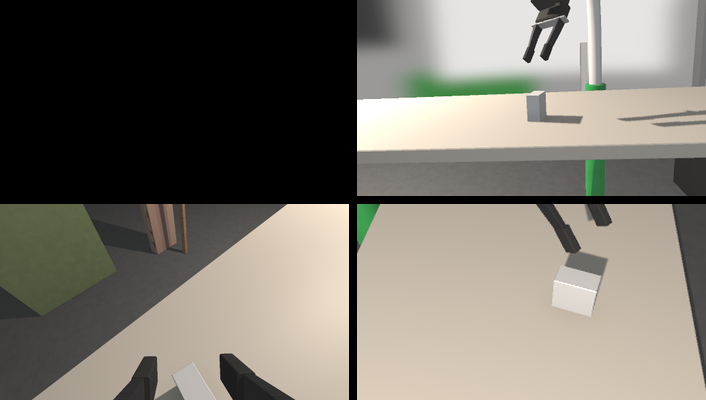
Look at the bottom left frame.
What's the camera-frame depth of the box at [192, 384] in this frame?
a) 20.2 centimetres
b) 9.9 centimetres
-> a
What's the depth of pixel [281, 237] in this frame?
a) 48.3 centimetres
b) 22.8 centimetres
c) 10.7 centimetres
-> a
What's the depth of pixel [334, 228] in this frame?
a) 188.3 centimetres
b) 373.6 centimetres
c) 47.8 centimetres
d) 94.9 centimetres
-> c
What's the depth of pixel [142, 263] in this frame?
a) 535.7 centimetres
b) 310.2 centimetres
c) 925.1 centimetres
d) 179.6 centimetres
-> d
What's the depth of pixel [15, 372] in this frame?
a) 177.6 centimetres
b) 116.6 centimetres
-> b
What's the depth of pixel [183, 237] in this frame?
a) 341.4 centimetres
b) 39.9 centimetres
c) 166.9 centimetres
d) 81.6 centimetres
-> c
